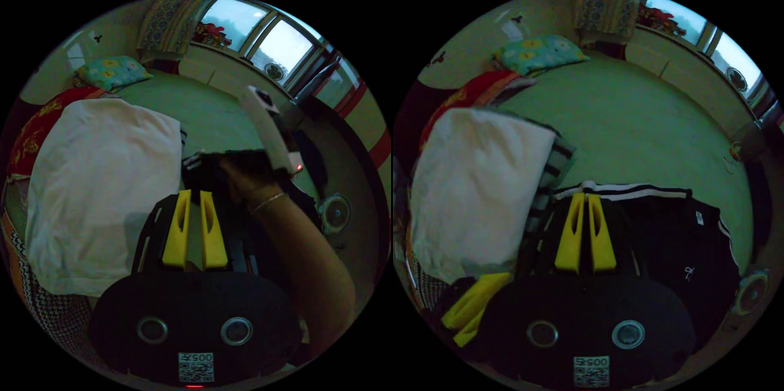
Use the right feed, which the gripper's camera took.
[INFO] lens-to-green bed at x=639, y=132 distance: 0.35 m
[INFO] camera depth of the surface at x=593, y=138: 0.32 m
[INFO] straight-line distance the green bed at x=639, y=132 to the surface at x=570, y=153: 0.28 m
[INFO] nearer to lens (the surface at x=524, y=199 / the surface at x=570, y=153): the surface at x=524, y=199
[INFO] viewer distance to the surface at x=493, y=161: 0.15 m
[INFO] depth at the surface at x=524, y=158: 0.16 m
